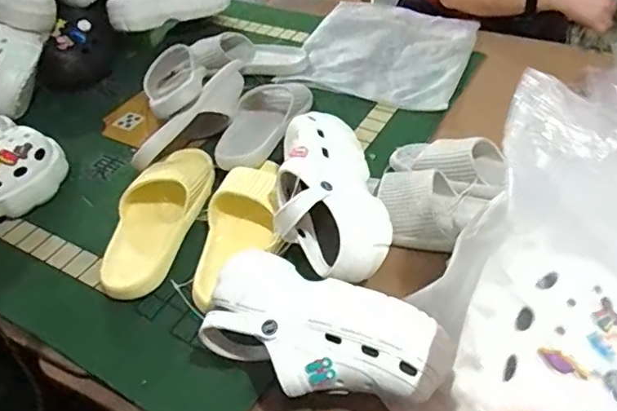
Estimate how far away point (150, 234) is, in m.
0.70
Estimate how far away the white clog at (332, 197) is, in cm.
67.9
